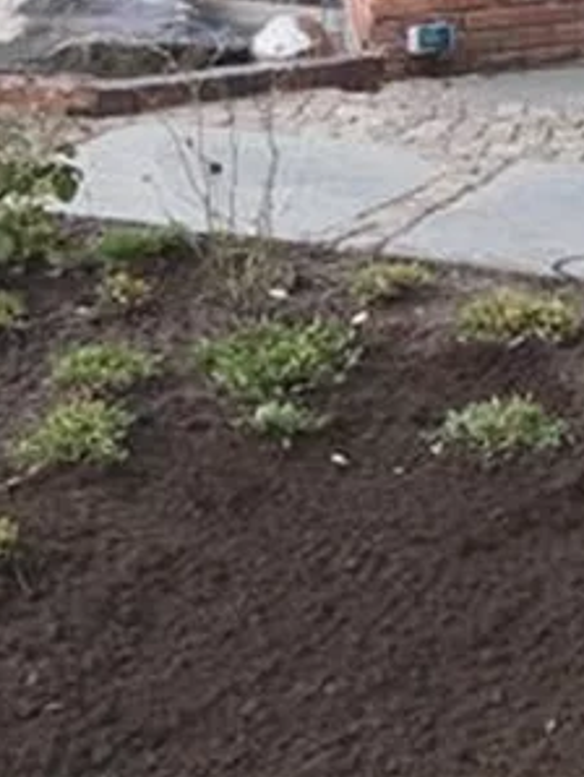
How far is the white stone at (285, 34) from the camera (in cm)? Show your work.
Edge pixels: (250, 47), (326, 34)
Actual size ≈ 25.4 cm
Size in pixels = √((326 - 250)² + (47 - 34)²) = 77 px
Focal length ≈ 1910 px
Depth = focal length · actual size / size in pixels = 1910 · 25.4 / 77 = 630.1 cm
